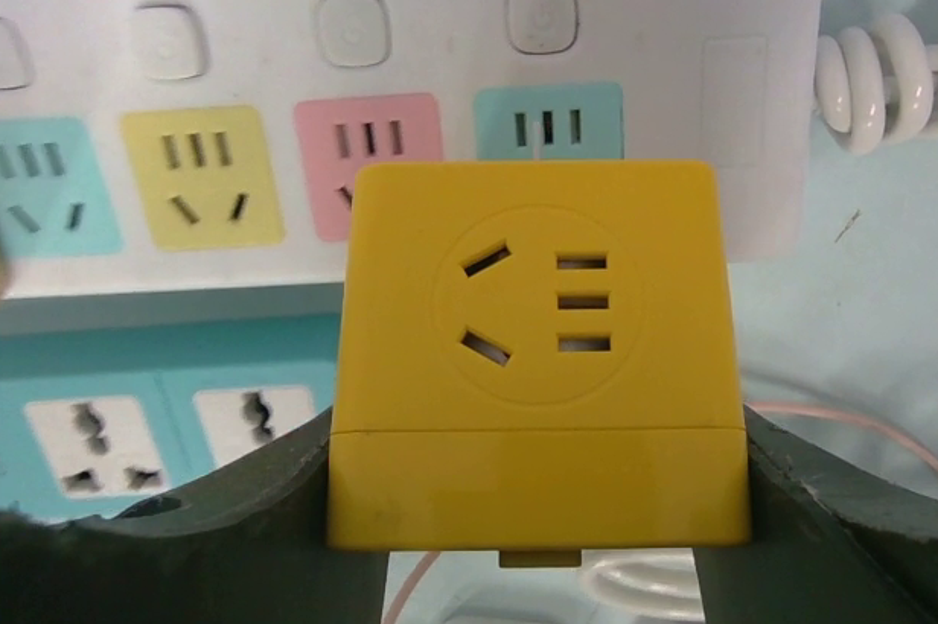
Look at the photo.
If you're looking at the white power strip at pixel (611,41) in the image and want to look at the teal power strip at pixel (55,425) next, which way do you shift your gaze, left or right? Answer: left
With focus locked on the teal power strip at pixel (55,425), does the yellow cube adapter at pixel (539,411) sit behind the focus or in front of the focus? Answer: in front of the focus
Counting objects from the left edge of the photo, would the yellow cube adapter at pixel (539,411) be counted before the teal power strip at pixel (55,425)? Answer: no
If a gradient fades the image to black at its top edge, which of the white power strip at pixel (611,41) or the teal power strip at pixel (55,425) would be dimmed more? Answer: the white power strip
